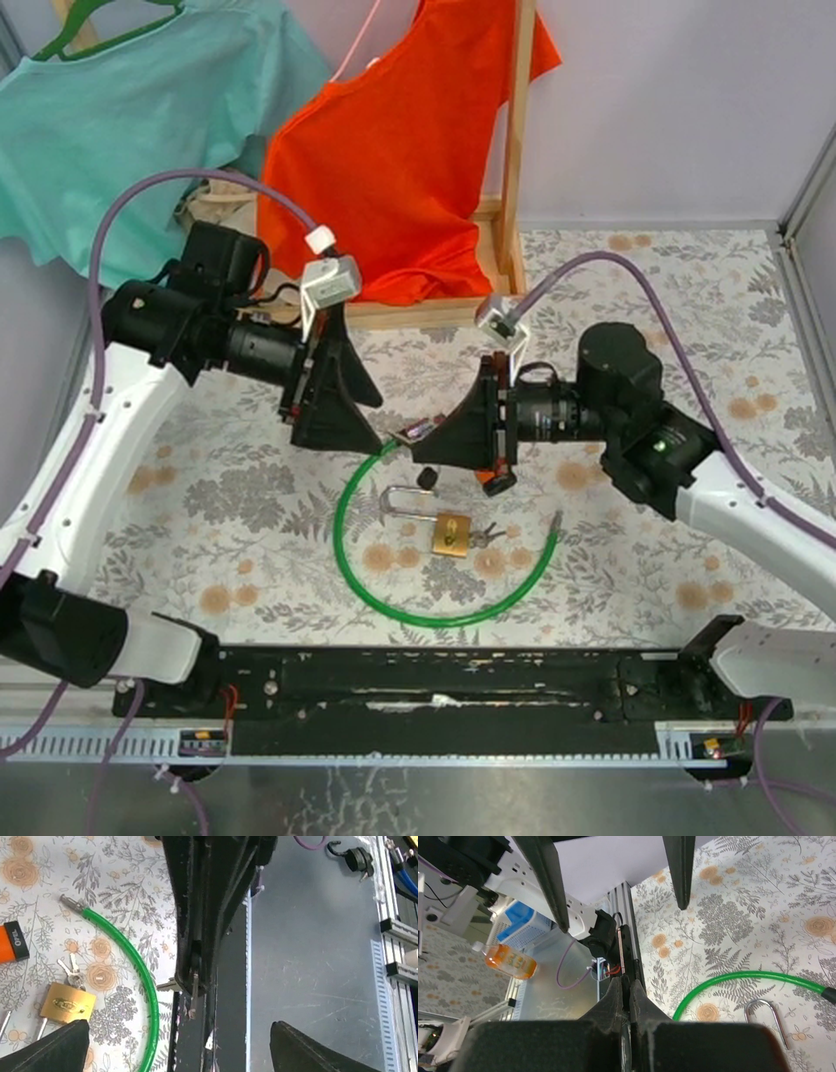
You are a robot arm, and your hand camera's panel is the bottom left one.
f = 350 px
Input: Is pixel (x=90, y=930) further away from the camera than pixel (x=356, y=899)? (yes/no)
Output: No.
Input: What's the camera's distance to pixel (x=152, y=1065) (millimetres)? No need to be exact.
Output: About 447 mm.
Input: What's the extra depth of pixel (x=387, y=962) beyond pixel (x=54, y=943) (millimetres)? No need to be exact.
Output: About 379 mm.
Input: How long would a straight line from pixel (x=387, y=962) to pixel (x=86, y=930) be (millimetres)? No need to be exact.
Output: About 669 mm.
Input: Looking at this photo, what's the depth of pixel (x=86, y=930) (millimetres)? No need to be exact.
Output: About 464 mm.
